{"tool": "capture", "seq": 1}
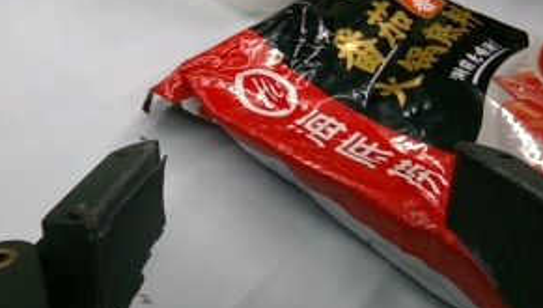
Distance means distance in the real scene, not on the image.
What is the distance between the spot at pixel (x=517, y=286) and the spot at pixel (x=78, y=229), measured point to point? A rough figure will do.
~8 centimetres.
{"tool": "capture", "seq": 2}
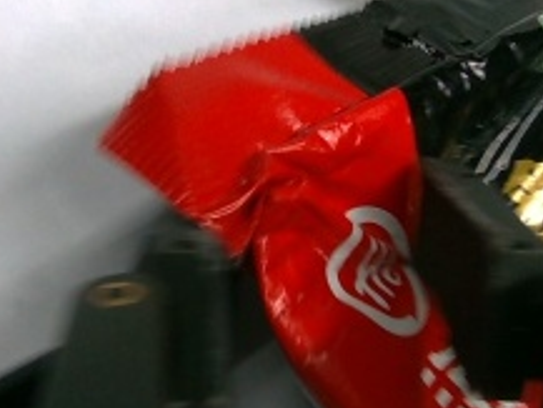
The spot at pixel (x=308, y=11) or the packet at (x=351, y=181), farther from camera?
The spot at pixel (x=308, y=11).
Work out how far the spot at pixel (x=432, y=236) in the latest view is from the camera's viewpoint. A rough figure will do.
~8 centimetres.
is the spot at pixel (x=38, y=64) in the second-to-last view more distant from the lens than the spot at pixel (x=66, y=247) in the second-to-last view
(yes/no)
Yes.
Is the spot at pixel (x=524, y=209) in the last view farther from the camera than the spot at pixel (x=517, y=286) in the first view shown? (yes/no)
Yes.
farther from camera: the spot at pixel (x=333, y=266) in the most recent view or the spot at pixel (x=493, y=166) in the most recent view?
The spot at pixel (x=493, y=166) in the most recent view.
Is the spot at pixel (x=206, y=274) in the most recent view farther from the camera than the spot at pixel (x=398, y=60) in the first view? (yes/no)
No.
